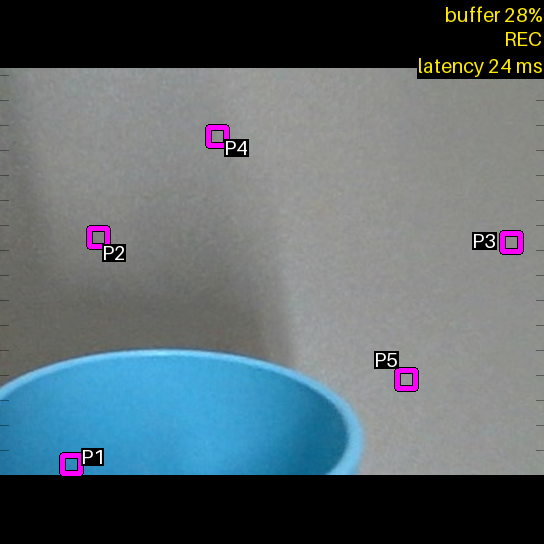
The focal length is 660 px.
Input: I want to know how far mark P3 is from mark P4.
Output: 9.2cm
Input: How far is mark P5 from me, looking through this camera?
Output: 19.3cm
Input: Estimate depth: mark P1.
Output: 14.5cm
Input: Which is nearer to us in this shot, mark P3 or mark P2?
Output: mark P2
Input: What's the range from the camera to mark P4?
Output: 17.1cm
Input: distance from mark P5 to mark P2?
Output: 9.6cm
